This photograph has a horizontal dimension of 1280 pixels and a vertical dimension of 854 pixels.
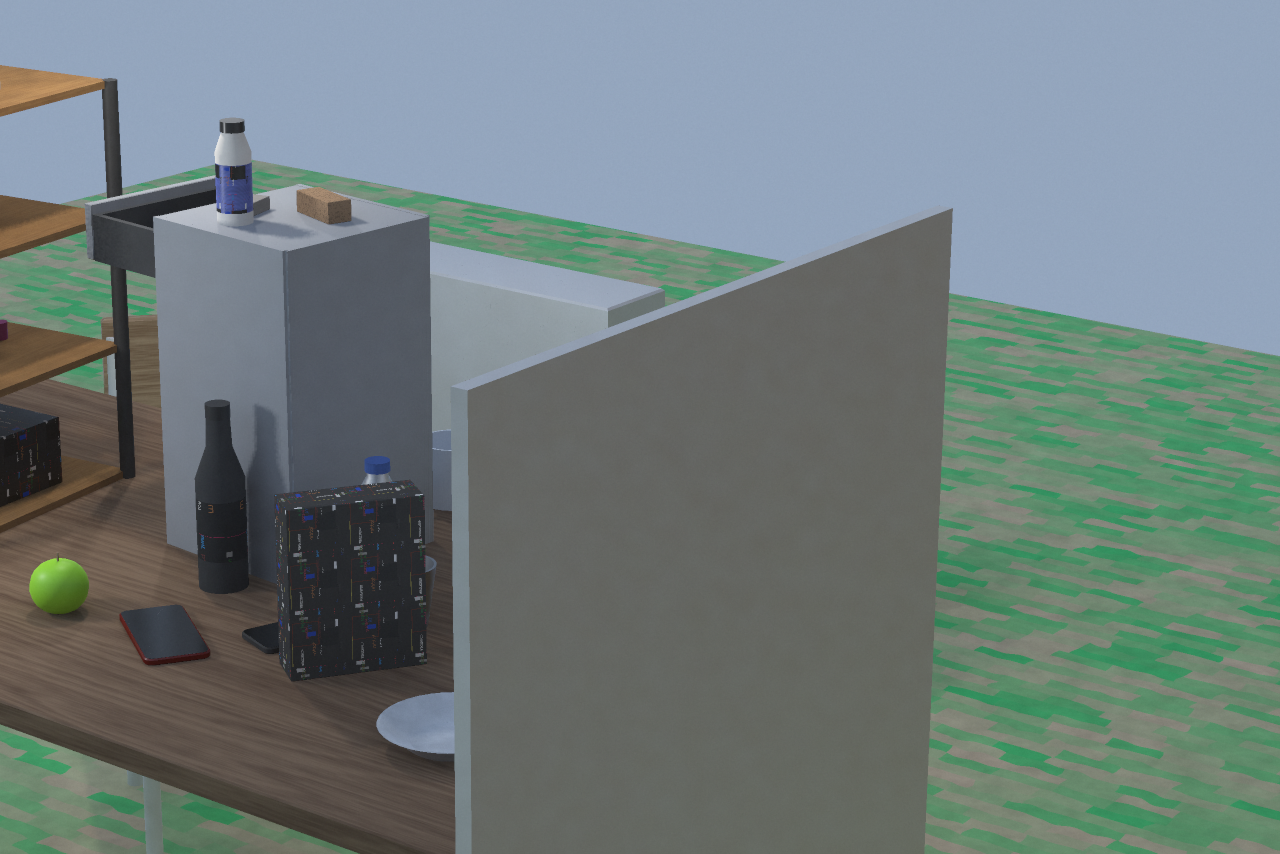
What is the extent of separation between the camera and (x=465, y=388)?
2.694 m

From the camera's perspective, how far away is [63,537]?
371.2cm

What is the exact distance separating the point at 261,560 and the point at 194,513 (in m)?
0.127

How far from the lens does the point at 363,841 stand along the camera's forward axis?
2935 mm

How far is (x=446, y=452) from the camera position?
12.451 ft

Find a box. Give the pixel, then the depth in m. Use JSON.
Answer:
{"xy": [324, 205], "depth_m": 3.536}

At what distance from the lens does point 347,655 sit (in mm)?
3295

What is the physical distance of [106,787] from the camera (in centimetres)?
516.5

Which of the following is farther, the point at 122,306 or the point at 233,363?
the point at 122,306

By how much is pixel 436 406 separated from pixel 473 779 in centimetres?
240.5

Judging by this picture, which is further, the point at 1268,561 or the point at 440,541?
the point at 1268,561

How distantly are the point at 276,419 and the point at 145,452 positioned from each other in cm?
59.3

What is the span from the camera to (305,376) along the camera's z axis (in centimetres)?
348.2

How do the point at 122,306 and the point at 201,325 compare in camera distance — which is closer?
the point at 201,325

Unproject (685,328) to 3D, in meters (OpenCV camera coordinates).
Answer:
(0.046, -0.099, 2.962)

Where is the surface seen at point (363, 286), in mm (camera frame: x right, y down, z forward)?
(-331, -168, 3522)

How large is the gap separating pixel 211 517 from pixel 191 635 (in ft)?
0.579

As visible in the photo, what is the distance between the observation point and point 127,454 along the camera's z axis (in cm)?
391.6
